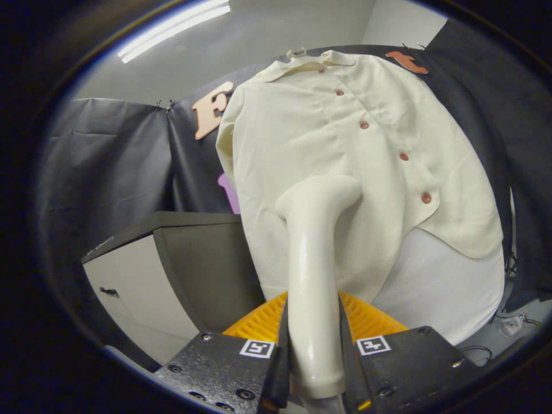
- Please tell me the depth of the shirt located at (346, 168) as seen from the camera. Use a full sentence.
- The estimated depth of the shirt located at (346, 168) from the camera is 241 mm.
- Where in the image can you see a boxy cabinet?
- (174, 264)
- Work out how far point (359, 134) is from the camera's viewpoint. Tell me briefly.
- The camera depth at point (359, 134) is 242 mm.
- I need to know which is nearer the camera, point (418, 284) or point (161, 174). Use a full sentence.
- The nearer to the camera, of point (418, 284) and point (161, 174), is point (418, 284).
